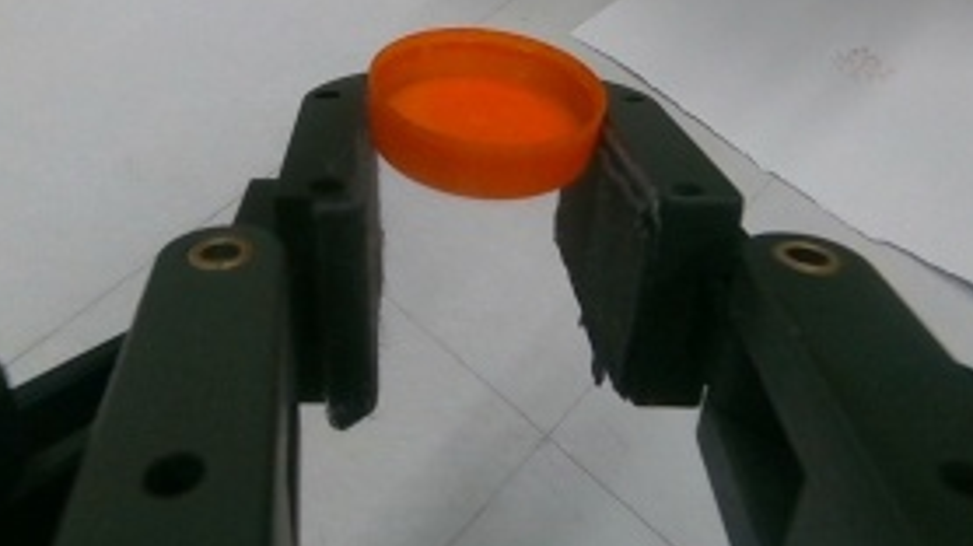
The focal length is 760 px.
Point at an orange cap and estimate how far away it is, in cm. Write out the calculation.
Position in the image: (530, 85)
Edges: (367, 94), (595, 132)
Size in the image = sqrt((595 - 367)^2 + (132 - 94)^2) = 231 px
Real size: about 3.2 cm
Distance = focal length * real size / size in the image = 760 * 3.2 / 231 = 10.5 cm
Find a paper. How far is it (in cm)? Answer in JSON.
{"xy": [957, 131], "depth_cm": 20.1}
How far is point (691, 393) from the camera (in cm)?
9.1
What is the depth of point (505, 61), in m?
0.116
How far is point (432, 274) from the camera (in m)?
0.176
